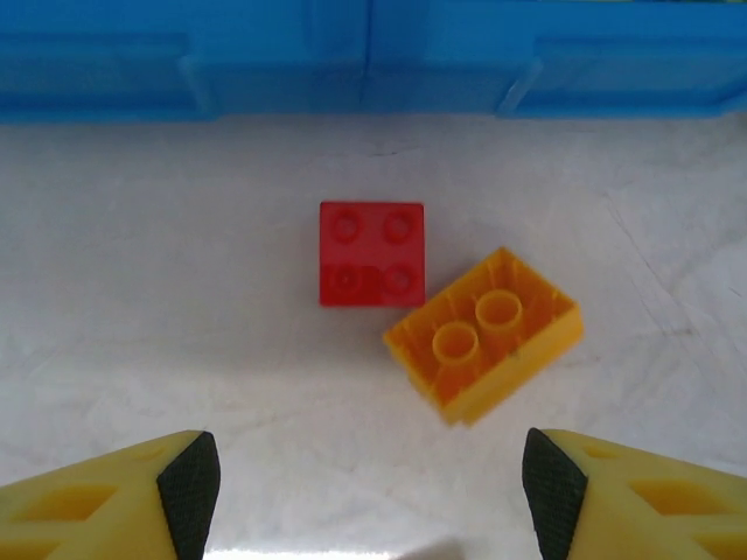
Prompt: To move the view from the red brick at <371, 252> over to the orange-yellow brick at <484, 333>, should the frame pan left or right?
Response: right

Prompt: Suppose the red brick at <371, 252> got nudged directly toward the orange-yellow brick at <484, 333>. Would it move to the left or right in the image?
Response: right

